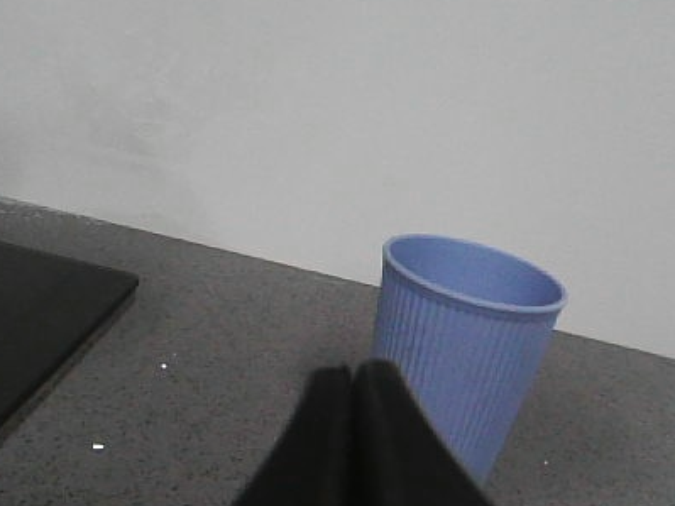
Question: Roughly how far is point (19, 202) from point (241, 188) in the actual scene (centimeters)?
Answer: 16cm

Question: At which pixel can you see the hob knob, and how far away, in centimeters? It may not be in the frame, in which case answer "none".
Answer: none

Question: Say which is more distant from the camera: point (425, 363) or point (493, 144).
Answer: point (493, 144)

